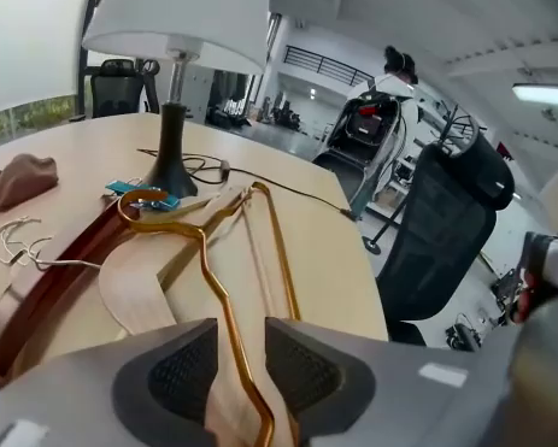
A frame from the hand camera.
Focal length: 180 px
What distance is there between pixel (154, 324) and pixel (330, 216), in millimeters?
373
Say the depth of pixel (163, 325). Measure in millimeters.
93
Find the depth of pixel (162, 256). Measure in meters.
0.134
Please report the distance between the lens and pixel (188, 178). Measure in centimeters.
26.1
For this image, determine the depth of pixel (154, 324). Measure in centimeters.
9.0
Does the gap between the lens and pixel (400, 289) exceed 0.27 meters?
Yes.
